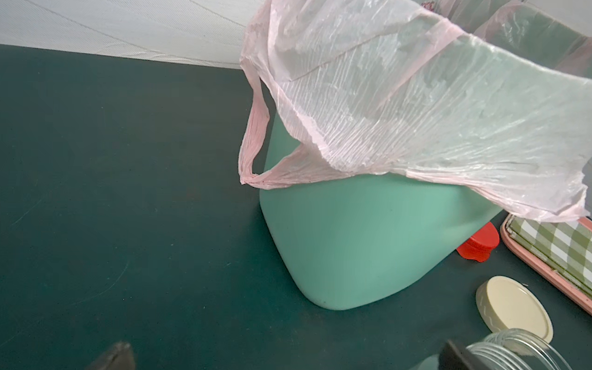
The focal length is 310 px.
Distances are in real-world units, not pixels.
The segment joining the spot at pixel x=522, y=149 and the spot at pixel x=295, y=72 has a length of 13.2 cm.
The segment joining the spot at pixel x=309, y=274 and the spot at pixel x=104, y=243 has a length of 20.1 cm.
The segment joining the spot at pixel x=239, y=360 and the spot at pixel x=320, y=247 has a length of 11.5 cm.
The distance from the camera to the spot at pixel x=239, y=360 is 26.6 cm.
